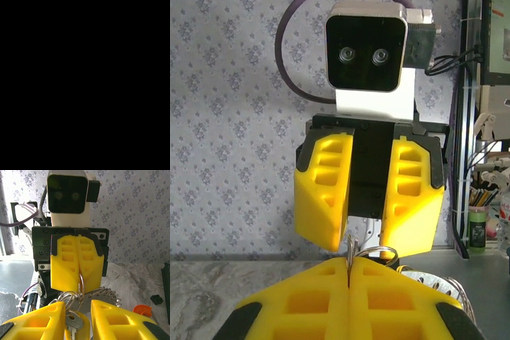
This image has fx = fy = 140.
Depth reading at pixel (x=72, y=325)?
10.4 centimetres or so.
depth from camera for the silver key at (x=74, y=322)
The silver key at (x=74, y=322) sits about 10.3 centimetres away.
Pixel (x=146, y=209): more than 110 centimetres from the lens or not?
No
